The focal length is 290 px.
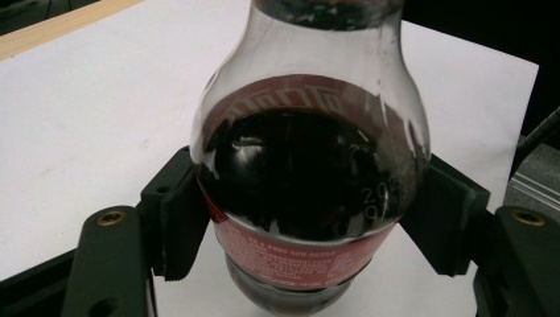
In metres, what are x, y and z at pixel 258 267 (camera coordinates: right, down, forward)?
(-0.006, 0.032, 0.085)

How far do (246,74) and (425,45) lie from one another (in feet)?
1.270

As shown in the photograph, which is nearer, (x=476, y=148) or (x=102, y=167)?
(x=102, y=167)

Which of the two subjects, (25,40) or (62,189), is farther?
(25,40)

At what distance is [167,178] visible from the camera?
3.23 inches

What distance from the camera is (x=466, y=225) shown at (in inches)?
3.01

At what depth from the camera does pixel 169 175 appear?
0.084m

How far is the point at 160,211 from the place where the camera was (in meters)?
0.073

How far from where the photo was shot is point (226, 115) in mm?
72

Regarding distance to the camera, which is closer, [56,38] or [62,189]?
[62,189]

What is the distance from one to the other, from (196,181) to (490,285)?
8.1 centimetres

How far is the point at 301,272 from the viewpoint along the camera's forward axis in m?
0.081

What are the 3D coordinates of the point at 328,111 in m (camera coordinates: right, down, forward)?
(0.011, -0.011, 0.065)

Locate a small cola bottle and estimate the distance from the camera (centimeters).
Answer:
(311, 178), 6.7 centimeters

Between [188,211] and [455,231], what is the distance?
0.247 ft

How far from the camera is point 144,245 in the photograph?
6.6 centimetres

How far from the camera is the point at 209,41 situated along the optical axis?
1.151 feet

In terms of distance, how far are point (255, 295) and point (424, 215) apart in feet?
0.221
